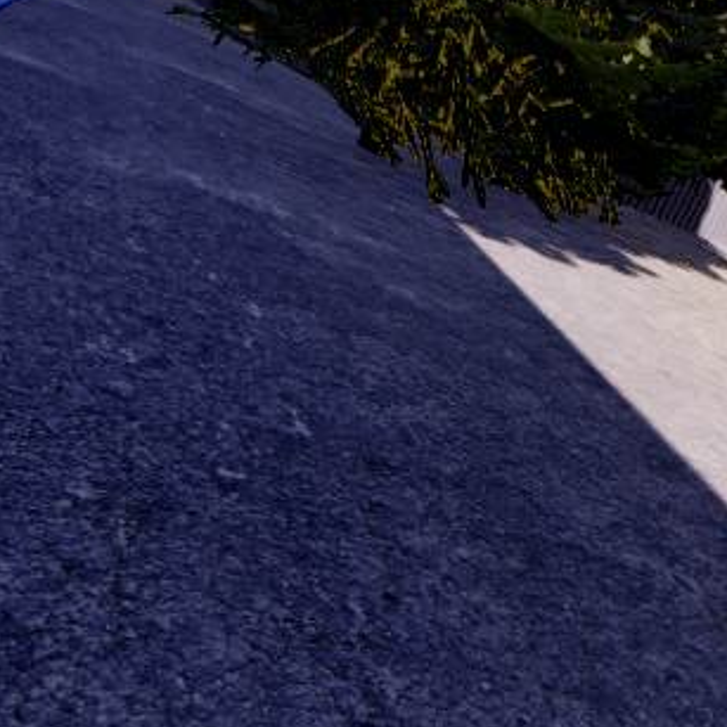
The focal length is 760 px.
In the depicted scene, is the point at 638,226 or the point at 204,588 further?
the point at 638,226

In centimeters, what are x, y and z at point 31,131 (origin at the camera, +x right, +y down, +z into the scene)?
(-187, -129, 491)

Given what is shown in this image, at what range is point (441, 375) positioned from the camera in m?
3.58

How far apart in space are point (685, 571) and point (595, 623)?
0.67 meters

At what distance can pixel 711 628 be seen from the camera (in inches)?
91.1

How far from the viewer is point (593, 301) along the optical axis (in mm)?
6141

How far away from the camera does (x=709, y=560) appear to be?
275cm

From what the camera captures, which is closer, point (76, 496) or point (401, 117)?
point (76, 496)

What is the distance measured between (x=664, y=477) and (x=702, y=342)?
3350 mm

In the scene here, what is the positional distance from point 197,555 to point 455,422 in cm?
147

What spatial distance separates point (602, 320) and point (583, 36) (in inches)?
117

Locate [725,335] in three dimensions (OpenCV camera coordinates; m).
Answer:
(3.45, -0.26, 6.90)

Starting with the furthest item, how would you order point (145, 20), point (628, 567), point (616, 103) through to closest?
point (145, 20), point (616, 103), point (628, 567)

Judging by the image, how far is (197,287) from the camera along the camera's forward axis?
3566 millimetres

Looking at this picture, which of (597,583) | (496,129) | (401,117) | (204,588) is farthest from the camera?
(496,129)

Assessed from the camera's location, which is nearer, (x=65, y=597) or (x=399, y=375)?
(x=65, y=597)

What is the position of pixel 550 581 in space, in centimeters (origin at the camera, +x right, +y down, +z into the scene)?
(60, 70, 229)

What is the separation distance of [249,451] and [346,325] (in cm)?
141

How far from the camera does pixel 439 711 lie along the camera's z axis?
1668 millimetres

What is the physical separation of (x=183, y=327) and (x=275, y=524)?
1.23 metres

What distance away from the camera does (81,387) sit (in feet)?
8.21

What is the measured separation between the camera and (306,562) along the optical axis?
2.03 meters

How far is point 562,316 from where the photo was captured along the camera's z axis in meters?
5.37
